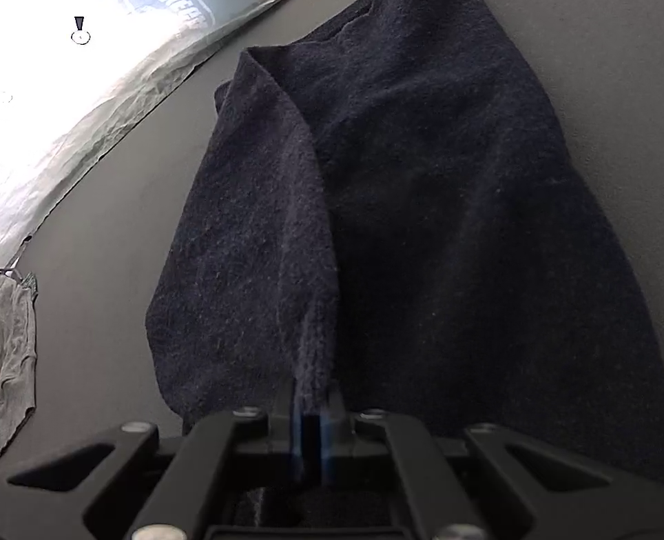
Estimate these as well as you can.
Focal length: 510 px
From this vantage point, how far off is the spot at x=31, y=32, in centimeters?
54.6 cm, roughly.

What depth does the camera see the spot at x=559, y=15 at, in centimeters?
The camera is 26.6 cm from the spot at x=559, y=15.

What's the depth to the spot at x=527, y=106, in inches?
Roughly 8.4 in.

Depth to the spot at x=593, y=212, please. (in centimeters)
Close to 18.0 cm.

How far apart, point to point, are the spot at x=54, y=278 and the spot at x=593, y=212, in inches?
~26.9 in

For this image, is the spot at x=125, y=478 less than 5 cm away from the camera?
no

